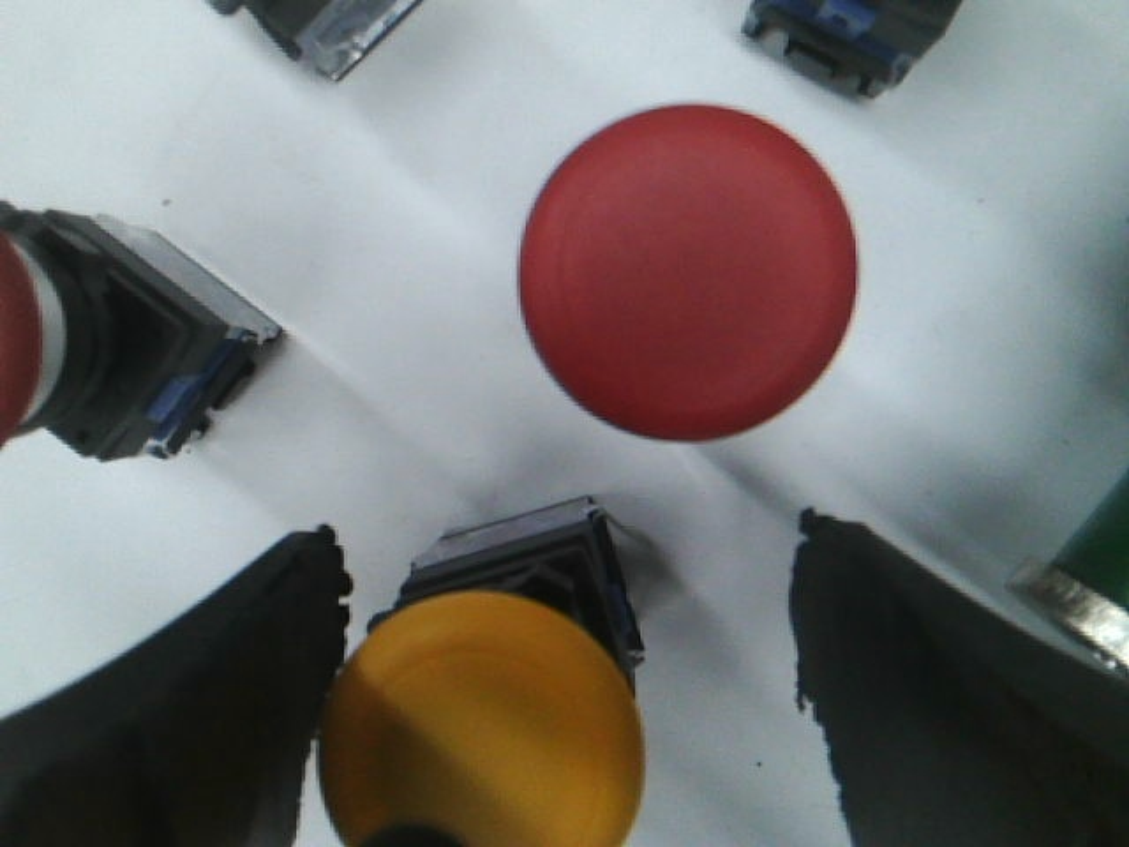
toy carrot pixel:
Not in frame.
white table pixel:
(988, 265)
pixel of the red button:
(688, 269)
